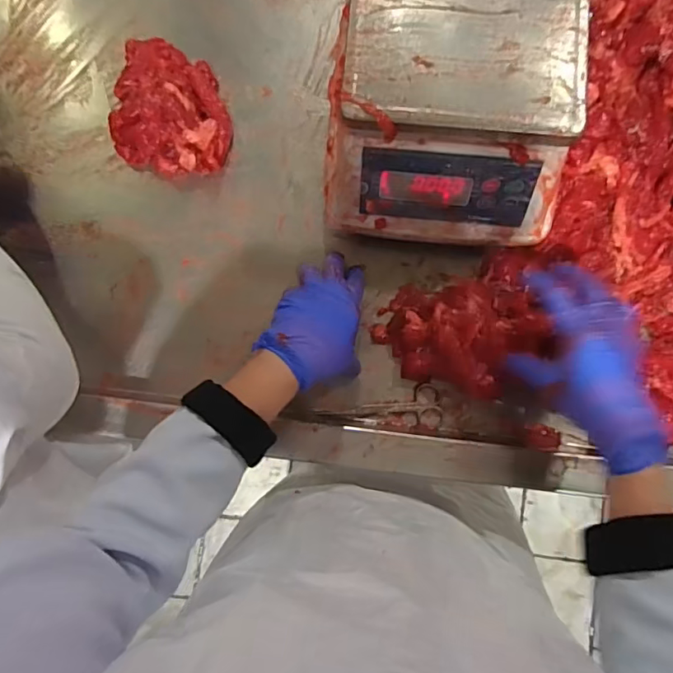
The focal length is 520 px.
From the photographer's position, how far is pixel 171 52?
586 mm

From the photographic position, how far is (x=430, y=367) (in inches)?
20.88

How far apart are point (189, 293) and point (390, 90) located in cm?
29.5

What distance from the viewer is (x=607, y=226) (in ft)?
1.75

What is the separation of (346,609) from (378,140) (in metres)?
0.38

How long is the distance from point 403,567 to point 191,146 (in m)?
0.47

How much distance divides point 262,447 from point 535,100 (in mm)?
370

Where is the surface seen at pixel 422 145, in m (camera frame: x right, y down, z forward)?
(0.077, -0.171, 0.461)

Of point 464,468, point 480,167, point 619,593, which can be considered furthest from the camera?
point 464,468

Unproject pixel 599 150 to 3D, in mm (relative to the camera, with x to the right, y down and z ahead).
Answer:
(274, -194, 530)

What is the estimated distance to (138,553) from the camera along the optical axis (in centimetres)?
36.3

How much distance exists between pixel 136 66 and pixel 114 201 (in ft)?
0.49

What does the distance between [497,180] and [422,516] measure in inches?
12.14

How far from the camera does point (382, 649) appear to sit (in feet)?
0.67

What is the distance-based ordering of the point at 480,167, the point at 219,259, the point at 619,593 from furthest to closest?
the point at 219,259
the point at 480,167
the point at 619,593

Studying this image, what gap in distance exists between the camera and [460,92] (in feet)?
1.42

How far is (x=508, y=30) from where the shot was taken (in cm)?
43.7

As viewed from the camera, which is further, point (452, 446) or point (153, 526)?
point (452, 446)

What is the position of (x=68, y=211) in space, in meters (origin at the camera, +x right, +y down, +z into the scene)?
(-0.299, -0.141, 0.591)

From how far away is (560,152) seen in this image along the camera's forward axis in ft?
1.49

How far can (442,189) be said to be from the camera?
0.50 m

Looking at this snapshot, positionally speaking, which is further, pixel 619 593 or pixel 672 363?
pixel 672 363

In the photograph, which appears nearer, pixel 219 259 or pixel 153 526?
pixel 153 526
